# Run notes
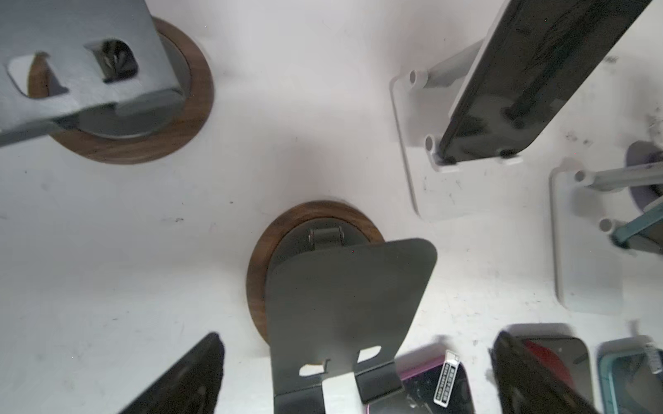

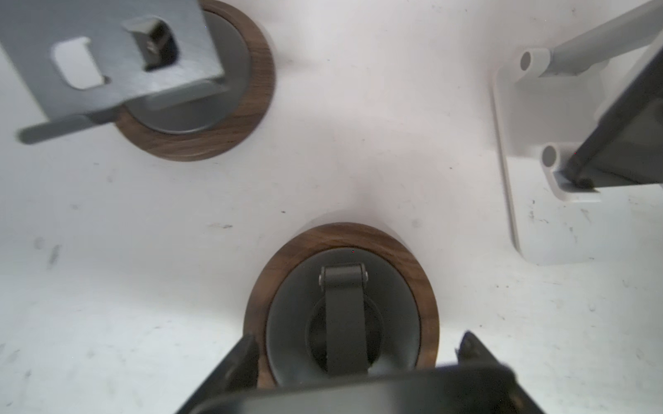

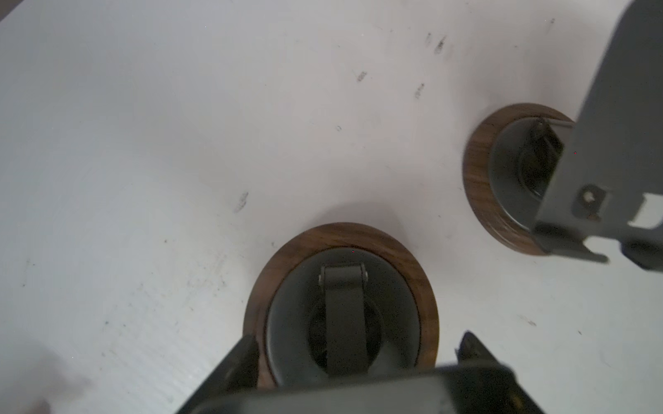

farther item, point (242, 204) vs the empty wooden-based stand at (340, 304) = Point (242, 204)
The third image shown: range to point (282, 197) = 6.8 inches
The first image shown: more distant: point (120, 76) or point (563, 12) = Point (120, 76)
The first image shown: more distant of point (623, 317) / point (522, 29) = Point (623, 317)
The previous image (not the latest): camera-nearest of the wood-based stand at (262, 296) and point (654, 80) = Point (654, 80)
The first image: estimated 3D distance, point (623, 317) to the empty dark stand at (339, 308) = 11.2 inches
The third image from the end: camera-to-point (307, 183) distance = 7.7 inches
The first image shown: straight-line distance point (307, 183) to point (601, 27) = 6.8 inches
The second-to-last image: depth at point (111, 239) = 6.3 inches
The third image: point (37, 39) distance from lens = 7.3 inches
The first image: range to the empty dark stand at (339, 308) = 4.5 inches
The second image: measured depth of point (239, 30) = 6.3 inches
